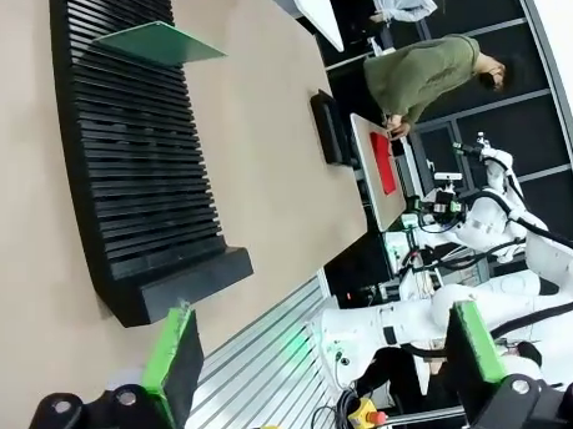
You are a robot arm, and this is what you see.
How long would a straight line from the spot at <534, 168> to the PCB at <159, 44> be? Around 496.9 centimetres.
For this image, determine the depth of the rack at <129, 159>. It's roughly 36.4 centimetres from the lens.
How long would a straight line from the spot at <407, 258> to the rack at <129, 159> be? About 211.6 centimetres.
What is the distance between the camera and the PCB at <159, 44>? Its depth is about 39.0 centimetres.
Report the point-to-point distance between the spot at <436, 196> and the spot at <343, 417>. Close to 65.6 centimetres.
